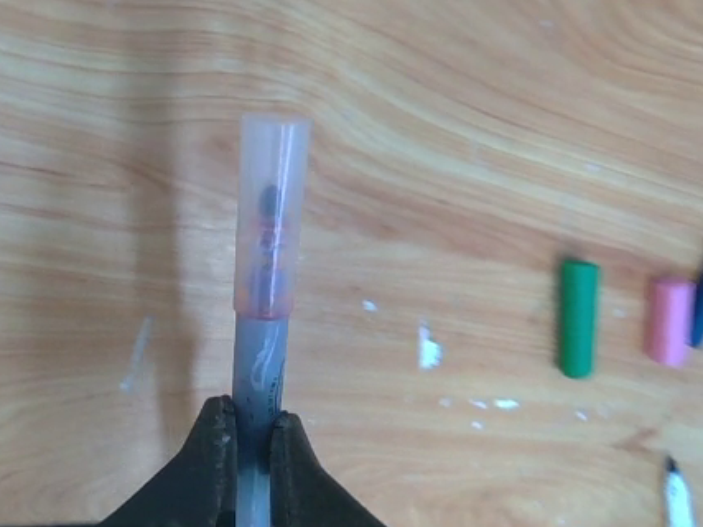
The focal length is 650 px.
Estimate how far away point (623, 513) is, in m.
0.268
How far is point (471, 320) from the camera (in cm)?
20.9
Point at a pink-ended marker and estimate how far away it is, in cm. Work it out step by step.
Pixel: (670, 293)
Endpoints: (667, 364), (674, 278)
Size in the image = √((674 - 667)² + (364 - 278)²) = 86 px
True size ≈ 3.1 cm
Depth = focal length × true size / size in the image = 650 × 3.1 / 86 = 23.4 cm
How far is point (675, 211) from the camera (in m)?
0.227
